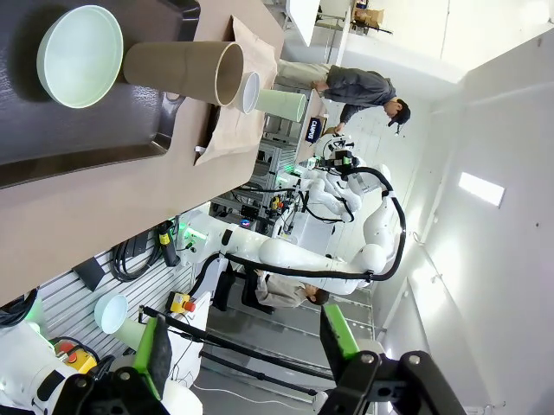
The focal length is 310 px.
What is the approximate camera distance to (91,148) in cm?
38.8

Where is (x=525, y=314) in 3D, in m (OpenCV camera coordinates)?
(1.734, 0.686, 1.553)

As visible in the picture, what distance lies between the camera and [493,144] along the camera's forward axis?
250.6 cm

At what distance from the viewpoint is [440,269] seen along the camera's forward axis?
3166 mm

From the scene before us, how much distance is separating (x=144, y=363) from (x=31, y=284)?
36.6 cm

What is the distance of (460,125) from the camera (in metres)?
3.372

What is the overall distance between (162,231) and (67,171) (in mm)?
579

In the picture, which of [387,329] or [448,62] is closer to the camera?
[448,62]

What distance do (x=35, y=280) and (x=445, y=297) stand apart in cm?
335.4

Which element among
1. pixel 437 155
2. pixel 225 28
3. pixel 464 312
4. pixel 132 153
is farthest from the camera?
pixel 437 155

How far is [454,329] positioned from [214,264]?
2.378 m

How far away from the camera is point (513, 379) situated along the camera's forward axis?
1.402 meters

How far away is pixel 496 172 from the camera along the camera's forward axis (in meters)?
2.409

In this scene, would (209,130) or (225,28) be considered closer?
(225,28)

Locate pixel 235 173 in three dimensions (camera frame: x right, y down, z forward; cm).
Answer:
(-11.6, -13.3, 102.7)

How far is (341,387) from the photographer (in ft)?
0.279

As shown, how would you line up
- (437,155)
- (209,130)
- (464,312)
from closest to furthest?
(209,130)
(464,312)
(437,155)

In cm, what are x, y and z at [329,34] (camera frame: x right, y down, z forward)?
(75.8, -229.8, 352.8)

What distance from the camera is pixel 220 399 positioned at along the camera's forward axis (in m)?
2.669

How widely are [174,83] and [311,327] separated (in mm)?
4201

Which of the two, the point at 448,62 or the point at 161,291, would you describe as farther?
the point at 448,62

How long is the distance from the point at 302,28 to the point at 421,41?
3.665 metres

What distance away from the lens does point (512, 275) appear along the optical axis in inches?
72.66
